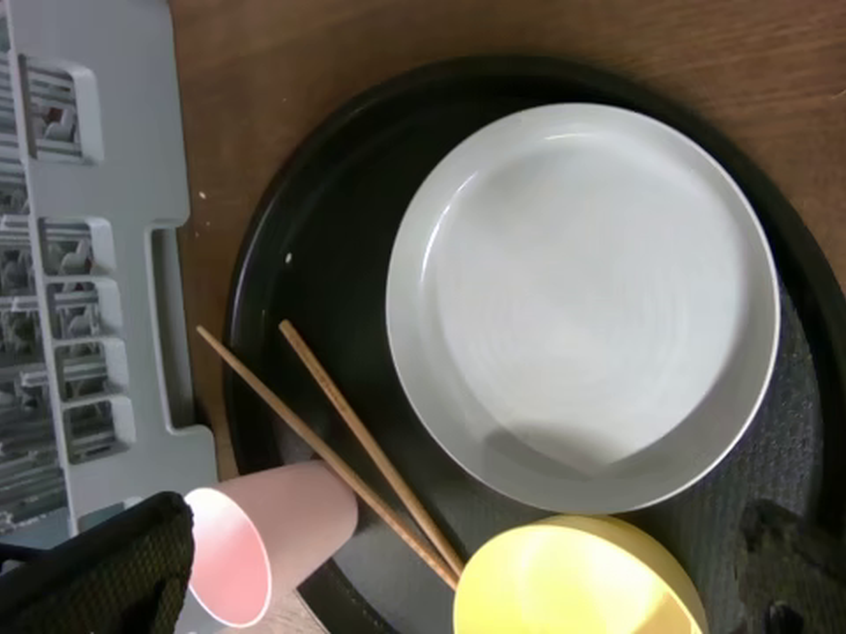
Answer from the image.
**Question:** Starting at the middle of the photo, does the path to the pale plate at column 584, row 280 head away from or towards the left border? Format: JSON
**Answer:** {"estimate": "away from"}

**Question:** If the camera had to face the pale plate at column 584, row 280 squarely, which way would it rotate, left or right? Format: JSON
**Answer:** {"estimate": "right"}

